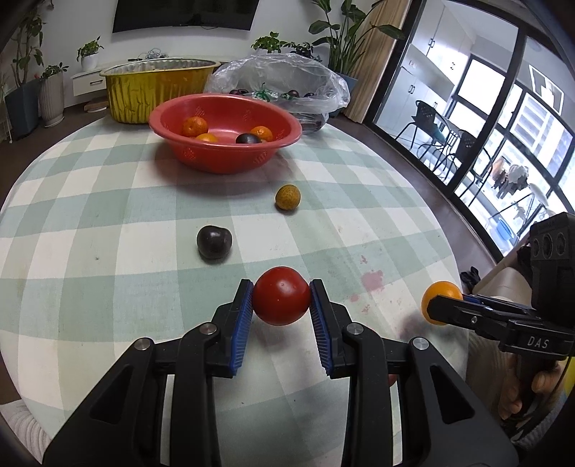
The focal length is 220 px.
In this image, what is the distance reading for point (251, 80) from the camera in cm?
38.9

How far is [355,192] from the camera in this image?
1.003 ft

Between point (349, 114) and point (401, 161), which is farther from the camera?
point (349, 114)

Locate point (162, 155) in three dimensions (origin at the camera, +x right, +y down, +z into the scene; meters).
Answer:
(-0.155, -0.098, 0.250)

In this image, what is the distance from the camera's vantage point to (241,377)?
11.8 cm

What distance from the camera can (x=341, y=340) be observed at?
75mm

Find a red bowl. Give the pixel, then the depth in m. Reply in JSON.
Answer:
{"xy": [223, 158], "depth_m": 0.211}

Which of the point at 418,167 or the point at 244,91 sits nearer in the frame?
the point at 244,91

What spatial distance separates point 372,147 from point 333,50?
1.128m

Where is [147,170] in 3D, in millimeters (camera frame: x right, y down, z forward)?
(-160, -72, 225)

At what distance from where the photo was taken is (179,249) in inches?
6.72

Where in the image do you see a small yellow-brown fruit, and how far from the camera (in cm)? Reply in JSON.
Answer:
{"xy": [287, 197], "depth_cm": 22.2}

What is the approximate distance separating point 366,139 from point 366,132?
0.316 m

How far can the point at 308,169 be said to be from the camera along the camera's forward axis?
31.1 cm

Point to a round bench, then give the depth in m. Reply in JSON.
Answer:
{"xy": [107, 223], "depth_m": 0.163}

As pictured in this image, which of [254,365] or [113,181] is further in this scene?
[113,181]

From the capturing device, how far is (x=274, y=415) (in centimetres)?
10.4

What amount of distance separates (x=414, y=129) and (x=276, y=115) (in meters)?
2.952

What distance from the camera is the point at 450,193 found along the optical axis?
1.728 metres

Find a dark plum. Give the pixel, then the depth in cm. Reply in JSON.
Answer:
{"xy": [214, 241], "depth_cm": 16.4}

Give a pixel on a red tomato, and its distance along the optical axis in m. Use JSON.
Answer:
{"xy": [281, 295], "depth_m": 0.106}

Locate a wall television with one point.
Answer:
(185, 14)

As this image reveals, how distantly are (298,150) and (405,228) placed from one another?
0.207 m
